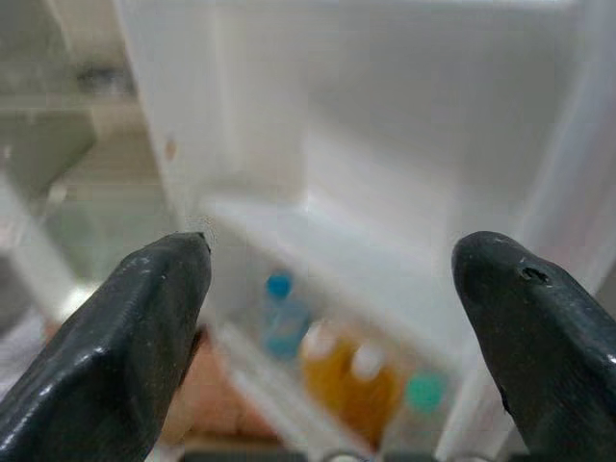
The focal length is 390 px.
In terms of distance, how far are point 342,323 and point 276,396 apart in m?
0.17

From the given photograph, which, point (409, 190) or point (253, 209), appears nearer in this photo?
point (409, 190)

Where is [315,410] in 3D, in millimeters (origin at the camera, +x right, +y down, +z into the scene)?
(7, 227, 490)

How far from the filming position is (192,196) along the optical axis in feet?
1.43

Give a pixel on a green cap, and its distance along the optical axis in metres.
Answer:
(423, 393), 0.365 metres

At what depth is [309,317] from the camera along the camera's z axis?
494 millimetres

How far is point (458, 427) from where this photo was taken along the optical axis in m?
0.28

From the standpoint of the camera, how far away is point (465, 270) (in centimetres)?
9.5

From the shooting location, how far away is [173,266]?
7.6cm

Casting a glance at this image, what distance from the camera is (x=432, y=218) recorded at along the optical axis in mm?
306

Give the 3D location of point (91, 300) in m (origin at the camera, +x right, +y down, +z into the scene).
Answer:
(-0.037, 0.012, 0.065)

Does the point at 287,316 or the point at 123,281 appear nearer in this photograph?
the point at 123,281

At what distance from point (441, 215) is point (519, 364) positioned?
0.23m

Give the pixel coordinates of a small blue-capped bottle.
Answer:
(283, 318)

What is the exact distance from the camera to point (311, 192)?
1.308 feet

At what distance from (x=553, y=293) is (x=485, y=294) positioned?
2.0cm

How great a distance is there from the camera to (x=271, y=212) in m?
0.40

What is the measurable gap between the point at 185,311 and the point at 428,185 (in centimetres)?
24.8

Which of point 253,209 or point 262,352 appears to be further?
point 262,352
